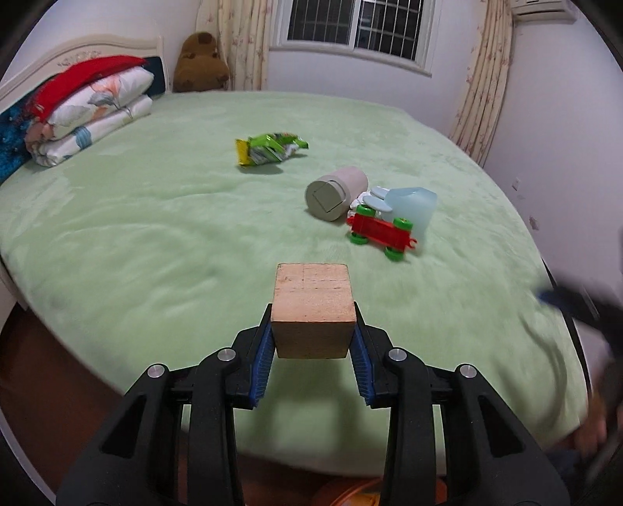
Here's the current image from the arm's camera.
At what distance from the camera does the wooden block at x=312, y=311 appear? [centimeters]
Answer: Roughly 9.3 centimeters.
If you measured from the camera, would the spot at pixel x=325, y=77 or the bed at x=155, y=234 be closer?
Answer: The bed at x=155, y=234 is closer.
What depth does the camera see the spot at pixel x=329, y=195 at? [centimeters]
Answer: It's roughly 24.6 centimeters from the lens.
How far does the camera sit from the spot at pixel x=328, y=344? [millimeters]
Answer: It's roughly 101 millimeters from the lens.
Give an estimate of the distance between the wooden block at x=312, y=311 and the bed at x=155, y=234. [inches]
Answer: 8.4 inches
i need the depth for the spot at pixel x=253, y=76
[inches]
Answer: It's 67.0 inches away.
